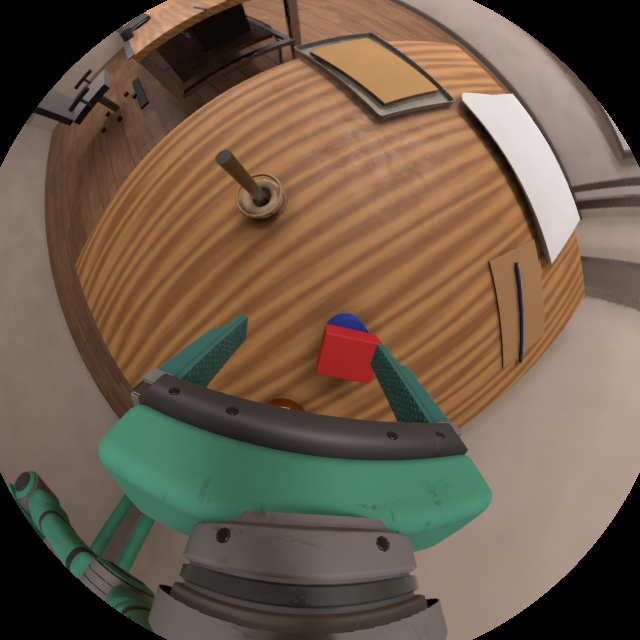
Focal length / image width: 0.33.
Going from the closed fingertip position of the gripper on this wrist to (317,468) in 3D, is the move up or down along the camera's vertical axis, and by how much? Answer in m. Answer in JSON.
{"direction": "down", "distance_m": 0.020}

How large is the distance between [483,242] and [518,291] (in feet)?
0.548

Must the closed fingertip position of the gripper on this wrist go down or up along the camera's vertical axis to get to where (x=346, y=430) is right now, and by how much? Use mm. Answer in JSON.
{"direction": "down", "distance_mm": 18}

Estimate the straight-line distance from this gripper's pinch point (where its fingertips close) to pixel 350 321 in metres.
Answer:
0.160

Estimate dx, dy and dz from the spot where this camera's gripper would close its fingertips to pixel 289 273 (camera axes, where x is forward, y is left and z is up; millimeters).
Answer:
(178, 48, 107)

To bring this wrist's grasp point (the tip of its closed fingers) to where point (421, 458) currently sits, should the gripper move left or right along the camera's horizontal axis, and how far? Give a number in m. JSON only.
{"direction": "right", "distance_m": 0.045}

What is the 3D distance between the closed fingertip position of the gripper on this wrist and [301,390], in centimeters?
27.1

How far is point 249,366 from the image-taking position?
0.430m

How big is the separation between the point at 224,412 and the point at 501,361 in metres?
0.649

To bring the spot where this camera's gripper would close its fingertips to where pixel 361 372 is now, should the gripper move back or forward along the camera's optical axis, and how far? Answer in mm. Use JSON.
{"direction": "forward", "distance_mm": 115}

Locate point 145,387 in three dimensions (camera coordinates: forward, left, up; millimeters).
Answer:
(69, 77, -30)

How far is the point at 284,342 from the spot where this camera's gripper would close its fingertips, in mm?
220

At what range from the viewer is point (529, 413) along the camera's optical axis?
45.6 cm

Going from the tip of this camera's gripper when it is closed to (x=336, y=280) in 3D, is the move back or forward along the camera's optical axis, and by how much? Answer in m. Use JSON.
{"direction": "forward", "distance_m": 0.180}

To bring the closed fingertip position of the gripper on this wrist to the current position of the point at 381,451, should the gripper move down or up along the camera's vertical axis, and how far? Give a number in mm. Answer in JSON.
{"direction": "down", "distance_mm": 23}

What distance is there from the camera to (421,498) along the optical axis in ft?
0.133

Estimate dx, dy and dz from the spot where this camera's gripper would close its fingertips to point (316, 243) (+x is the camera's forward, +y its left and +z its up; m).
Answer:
(0.165, -0.002, 0.160)

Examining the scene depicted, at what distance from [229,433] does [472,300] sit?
1.659 feet

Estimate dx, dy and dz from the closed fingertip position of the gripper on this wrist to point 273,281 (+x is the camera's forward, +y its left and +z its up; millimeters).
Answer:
(181, 78, 93)

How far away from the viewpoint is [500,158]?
0.979 feet
